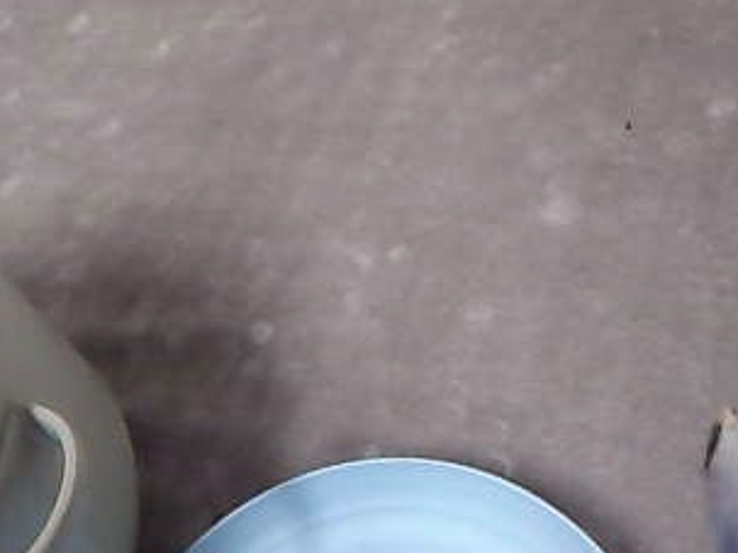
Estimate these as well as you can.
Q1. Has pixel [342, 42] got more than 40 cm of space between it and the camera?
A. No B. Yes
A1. B.

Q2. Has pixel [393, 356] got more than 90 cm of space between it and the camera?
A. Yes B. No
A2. B.

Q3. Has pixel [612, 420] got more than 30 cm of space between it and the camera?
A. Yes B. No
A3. A.

